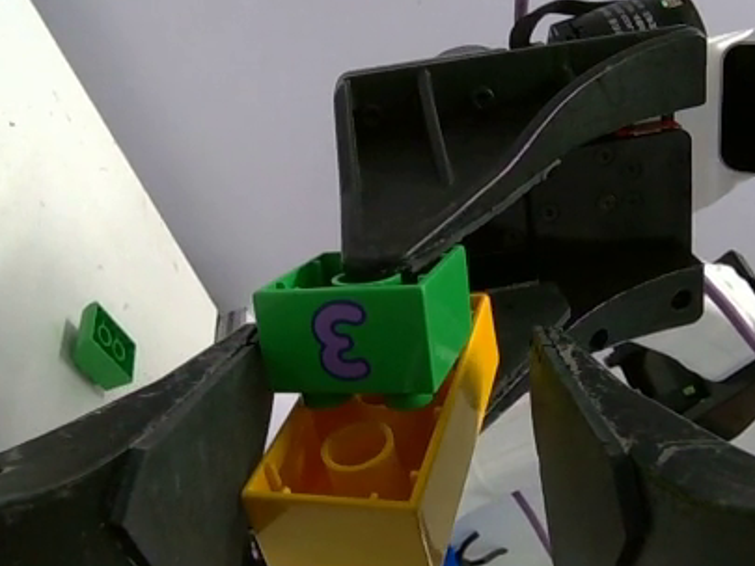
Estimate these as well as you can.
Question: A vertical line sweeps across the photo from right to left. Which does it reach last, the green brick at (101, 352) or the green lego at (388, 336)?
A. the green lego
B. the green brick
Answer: B. the green brick

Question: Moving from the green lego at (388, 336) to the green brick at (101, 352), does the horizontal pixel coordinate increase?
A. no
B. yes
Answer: A. no

